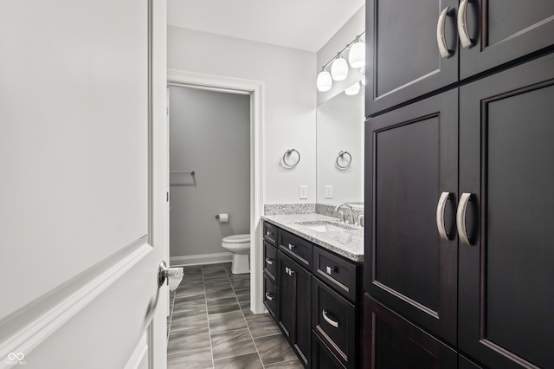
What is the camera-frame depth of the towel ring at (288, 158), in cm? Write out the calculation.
Edges: (291, 148), (291, 168)
Real size parallel to the image plane ≈ 19.8 cm
Size in the image = 168 − 148 = 20 px
Focal length ≈ 270 px
Depth = focal length × real size ÷ size in the image = 270 × 19.8 ÷ 20 = 267.3 cm
